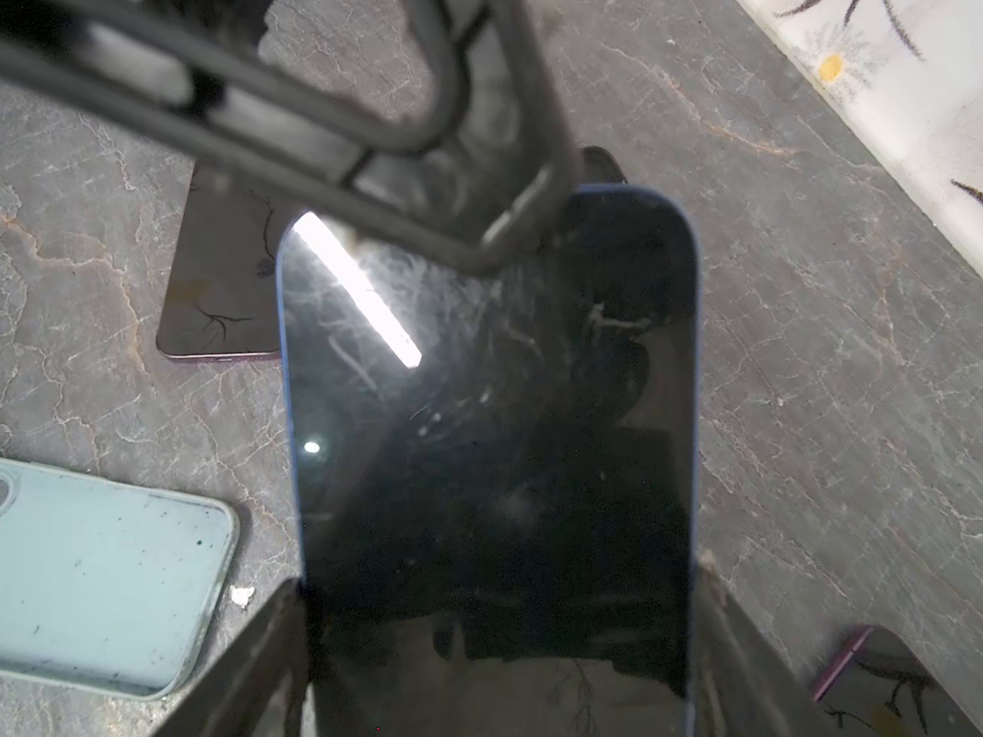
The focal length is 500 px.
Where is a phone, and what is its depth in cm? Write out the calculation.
Pixel: (492, 405)
Opposite edges: (295, 484), (693, 484)
Size in pixels = 693 - 295 = 398 px
Actual size ~ 6.9 cm
Depth = focal length * actual size / size in pixels = 500 * 6.9 / 398 = 8.7 cm
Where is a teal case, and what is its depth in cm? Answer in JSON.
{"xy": [55, 576], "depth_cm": 22.3}
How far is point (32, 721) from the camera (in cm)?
20.1
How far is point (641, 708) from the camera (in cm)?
9.0
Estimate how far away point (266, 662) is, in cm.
7.9
